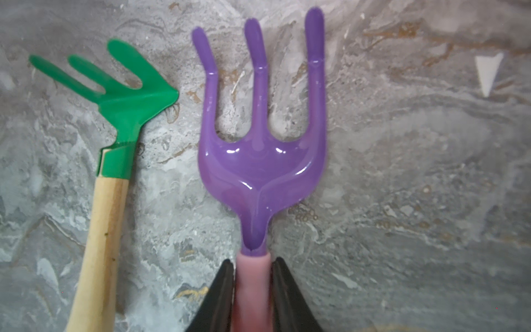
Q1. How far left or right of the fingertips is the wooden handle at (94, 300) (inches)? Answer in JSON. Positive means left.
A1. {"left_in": 3.6}

